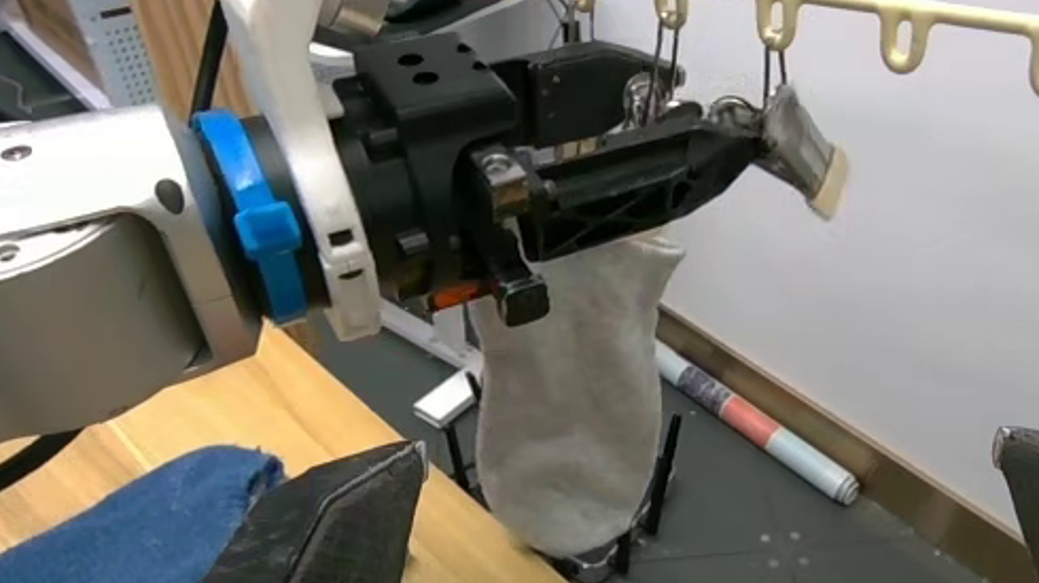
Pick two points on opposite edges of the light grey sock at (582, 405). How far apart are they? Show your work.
Actual span ≈ 7.5 cm
Opposite edges: (482, 396), (662, 413)
Span in pixels = √((662 − 482)² + (413 − 396)²) = 181 px
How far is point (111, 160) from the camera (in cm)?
16.3
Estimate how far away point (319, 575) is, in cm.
7.2
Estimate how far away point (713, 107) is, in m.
0.22
